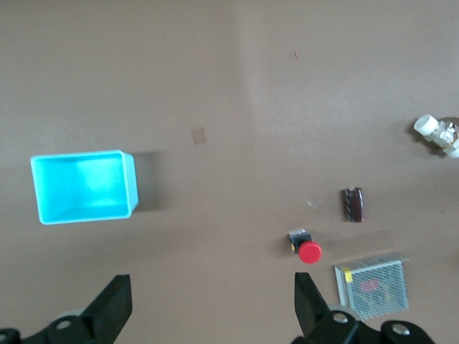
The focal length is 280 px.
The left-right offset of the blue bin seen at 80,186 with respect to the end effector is 270 millimeters left.
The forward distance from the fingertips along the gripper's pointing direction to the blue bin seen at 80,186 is 349 millimeters.
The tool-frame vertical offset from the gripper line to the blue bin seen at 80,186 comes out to 10 millimeters up.
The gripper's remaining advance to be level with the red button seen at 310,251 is 293 millimeters.
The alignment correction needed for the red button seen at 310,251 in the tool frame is 141 millimeters right and 91 millimeters down.
